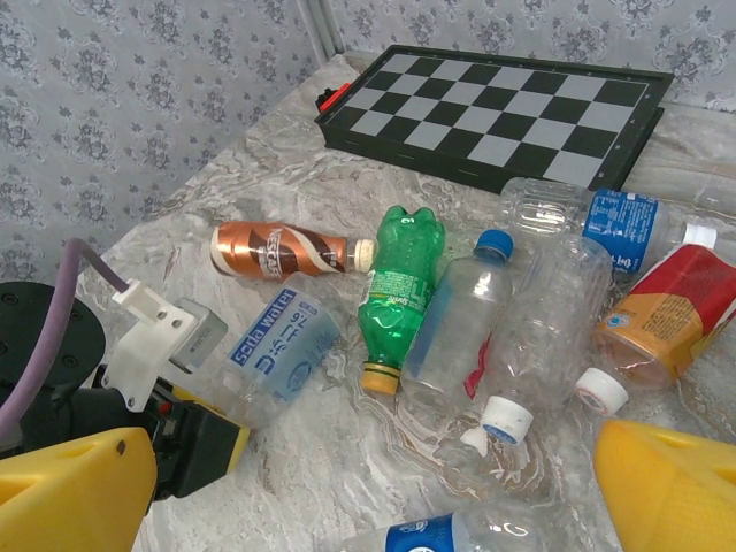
Query: If the white cap near x=507, y=420 were nudged slightly to the left from the camera's view, would the white cap near x=507, y=420 and the blue-labelled bottle near x=269, y=365 end up further apart or closer together?
a. closer together
b. further apart
Result: a.
Query: A scan reads the image's pixels row by row starting from the bottom. Which does it reach first, the green bottle near x=399, y=288 or the white cap near x=507, y=420?
a. the green bottle
b. the white cap
Result: b.
Query: Would the left-right distance between the white cap near x=507, y=420 and the blue-labelled bottle near x=269, y=365 start shrinking if the white cap near x=507, y=420 rolled toward the left of the picture?
a. no
b. yes
Result: b.
